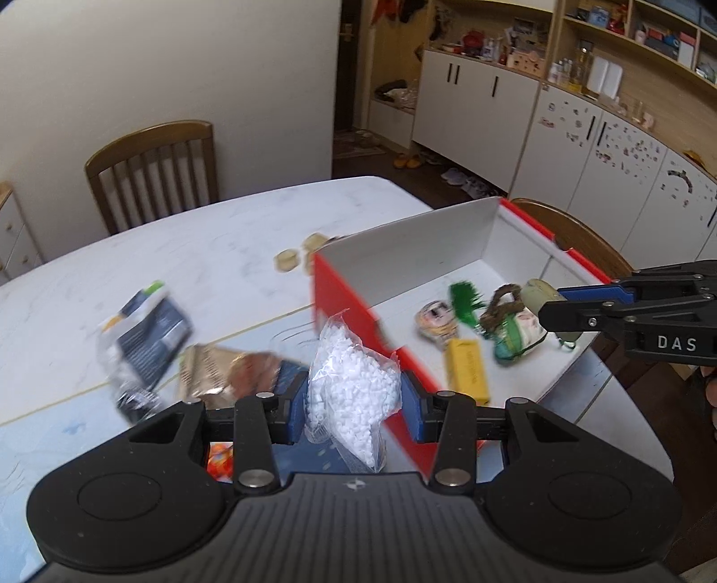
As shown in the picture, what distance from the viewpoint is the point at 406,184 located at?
2.286 m

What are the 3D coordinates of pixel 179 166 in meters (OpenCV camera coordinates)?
(-0.598, -0.454, 0.972)

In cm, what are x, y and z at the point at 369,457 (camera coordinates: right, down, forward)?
(0.6, 6.6, 13.0)

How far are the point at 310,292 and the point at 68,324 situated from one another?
0.341 m

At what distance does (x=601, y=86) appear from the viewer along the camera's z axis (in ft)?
4.117

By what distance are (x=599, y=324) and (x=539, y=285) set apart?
0.051 meters

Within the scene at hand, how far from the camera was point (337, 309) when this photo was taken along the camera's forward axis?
285 mm

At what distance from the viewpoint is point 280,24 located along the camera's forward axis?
0.849 m

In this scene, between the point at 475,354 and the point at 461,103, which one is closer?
the point at 475,354

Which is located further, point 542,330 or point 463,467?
point 542,330

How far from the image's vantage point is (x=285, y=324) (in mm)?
367

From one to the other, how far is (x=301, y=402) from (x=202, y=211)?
50.3 cm

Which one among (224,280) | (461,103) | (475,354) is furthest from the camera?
(461,103)

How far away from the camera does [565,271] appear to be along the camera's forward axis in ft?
1.155

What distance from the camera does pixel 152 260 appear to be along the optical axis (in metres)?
0.426

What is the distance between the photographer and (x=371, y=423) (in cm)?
13.7

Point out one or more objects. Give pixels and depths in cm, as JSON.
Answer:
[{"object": "red box", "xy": [345, 295], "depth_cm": 26.2}, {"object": "yellow block", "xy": [468, 374], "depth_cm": 29.6}, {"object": "green tuft", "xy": [464, 302], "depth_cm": 40.4}, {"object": "round face toy", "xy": [437, 316], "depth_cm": 34.4}, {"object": "dark packet", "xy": [148, 327], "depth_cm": 29.8}, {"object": "brown foil bag", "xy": [210, 372], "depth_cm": 26.4}]

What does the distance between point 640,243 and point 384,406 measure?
188.7 cm
